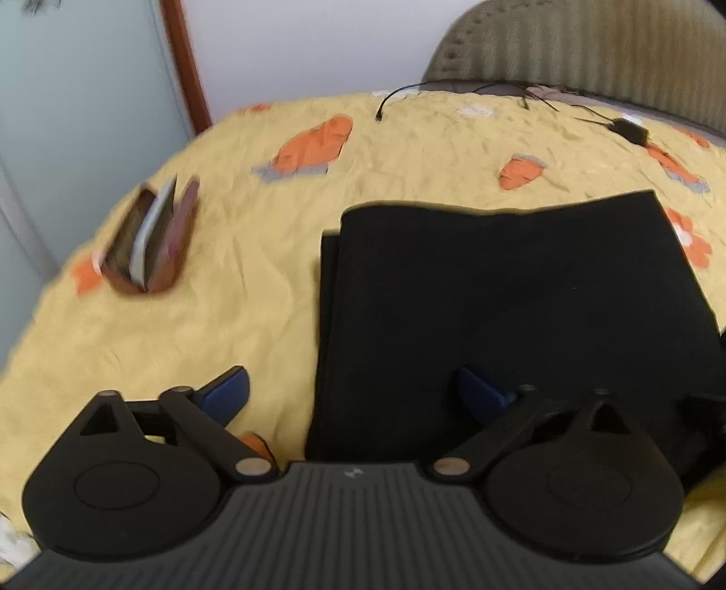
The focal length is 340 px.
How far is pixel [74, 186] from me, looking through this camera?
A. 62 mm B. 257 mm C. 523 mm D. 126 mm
C
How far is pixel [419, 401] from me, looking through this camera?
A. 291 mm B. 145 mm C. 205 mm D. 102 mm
B
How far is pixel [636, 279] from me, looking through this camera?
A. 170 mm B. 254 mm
A
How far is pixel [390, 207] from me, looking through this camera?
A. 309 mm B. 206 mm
B
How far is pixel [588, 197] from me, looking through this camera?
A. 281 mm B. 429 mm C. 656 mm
A
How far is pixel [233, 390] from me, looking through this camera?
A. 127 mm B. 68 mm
A
